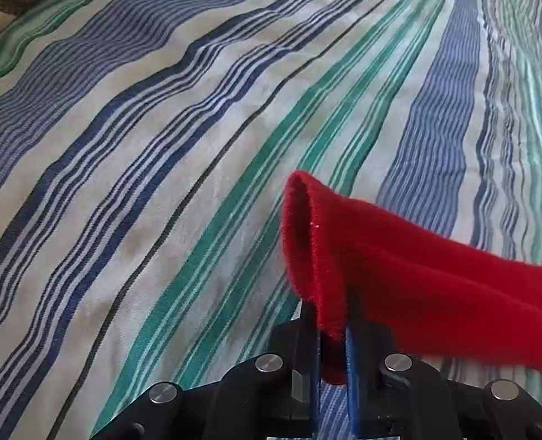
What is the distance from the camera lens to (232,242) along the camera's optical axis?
5.34 inches

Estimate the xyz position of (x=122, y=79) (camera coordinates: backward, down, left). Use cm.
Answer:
(-14.9, -6.7, 7.6)

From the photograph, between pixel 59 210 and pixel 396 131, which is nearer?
pixel 59 210

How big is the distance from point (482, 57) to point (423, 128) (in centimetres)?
22.2

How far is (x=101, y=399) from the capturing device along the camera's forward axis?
3.90 inches

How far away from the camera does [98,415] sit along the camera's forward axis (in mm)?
96

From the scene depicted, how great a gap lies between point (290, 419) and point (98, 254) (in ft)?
0.296

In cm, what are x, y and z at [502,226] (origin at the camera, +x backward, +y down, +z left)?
(-19.7, 0.6, -15.7)

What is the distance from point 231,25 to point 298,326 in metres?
0.182

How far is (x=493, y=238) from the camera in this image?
18.7 centimetres

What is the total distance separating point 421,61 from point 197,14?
190 mm

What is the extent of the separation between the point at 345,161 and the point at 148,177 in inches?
3.83

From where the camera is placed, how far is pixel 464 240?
17.7 cm

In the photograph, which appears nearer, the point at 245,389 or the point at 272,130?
the point at 245,389

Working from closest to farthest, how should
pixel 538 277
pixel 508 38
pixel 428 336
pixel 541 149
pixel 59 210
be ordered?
pixel 59 210
pixel 428 336
pixel 538 277
pixel 541 149
pixel 508 38

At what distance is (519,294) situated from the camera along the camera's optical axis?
0.172m

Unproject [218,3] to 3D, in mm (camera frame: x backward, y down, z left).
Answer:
(-197, -144, 41)

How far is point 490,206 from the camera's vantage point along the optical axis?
0.201 metres

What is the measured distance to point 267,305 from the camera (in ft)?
0.427

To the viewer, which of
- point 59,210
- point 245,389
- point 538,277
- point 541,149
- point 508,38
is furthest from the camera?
point 508,38

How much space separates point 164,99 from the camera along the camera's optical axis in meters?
0.152

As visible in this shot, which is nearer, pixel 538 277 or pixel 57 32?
pixel 57 32

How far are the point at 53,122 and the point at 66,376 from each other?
0.345 feet
